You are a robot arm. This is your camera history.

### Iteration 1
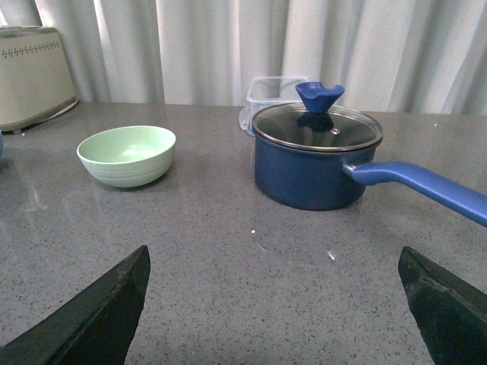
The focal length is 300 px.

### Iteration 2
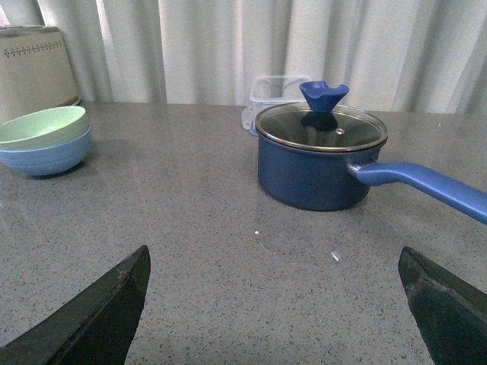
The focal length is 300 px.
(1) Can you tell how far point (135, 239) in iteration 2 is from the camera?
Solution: 0.337 m.
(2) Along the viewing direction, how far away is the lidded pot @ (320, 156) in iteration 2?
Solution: 0.339 m.
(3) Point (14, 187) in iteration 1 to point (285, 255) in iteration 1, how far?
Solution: 0.400 m.
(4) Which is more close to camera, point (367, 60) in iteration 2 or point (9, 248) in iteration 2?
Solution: Point (9, 248) in iteration 2.
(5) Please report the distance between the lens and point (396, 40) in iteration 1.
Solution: 0.670 m.
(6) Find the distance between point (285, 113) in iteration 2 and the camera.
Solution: 0.428 m.
